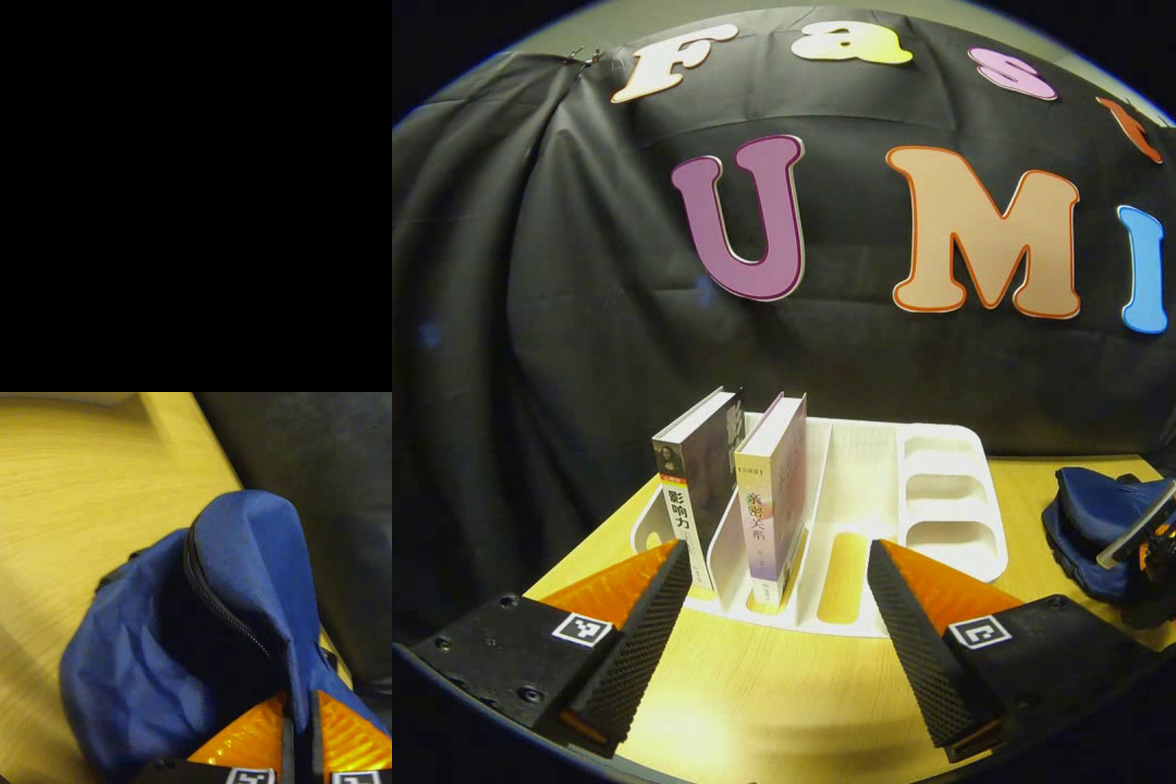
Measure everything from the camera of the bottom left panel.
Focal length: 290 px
Query: depth of point (172, 424)
(Unit: centimetres)
Result: 32cm.
Query: How far does point (371, 462) sit from point (294, 502)? (Unit: centimetres)
Result: 15cm.
Query: What's the depth to point (294, 502)? (Unit: centimetres)
Result: 43cm.
Query: From this vantage point, how far off is point (344, 723)? (Unit: centimetres)
Result: 9cm.
Query: depth check: point (116, 505) vs point (376, 652), which is farther
Result: Point (376, 652).
Query: What is the depth value of point (304, 418)? (Unit: centimetres)
Result: 35cm.
Query: Depth to point (371, 462), please. (Unit: centimetres)
Result: 33cm.
Query: If you measured straight from point (344, 723) to point (116, 505) with a ruler, what would you get? (Unit: centimetres)
Result: 22cm.
